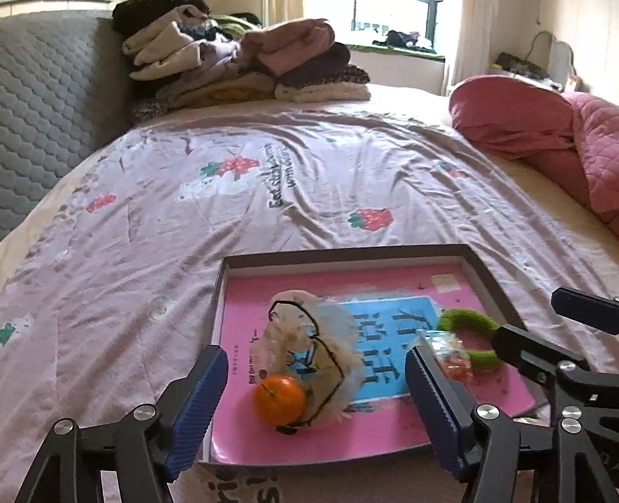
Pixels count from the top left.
measured distance the surface at column 398, row 410 to the bedsheet at pixel column 325, row 187: 0.381 meters
the bedsheet at pixel column 325, row 187 distance to camera: 0.514 meters
the pink book at pixel column 275, row 441 ↔ the shallow box at pixel column 350, row 254 distance: 0.219 meters
range to the surface at column 337, row 117: 0.789 meters
distance between the surface at column 94, row 261 and the surface at column 348, row 486: 0.416 meters
farther from camera (the shallow box at pixel column 350, row 254 vs the pink book at pixel column 275, row 441): the shallow box
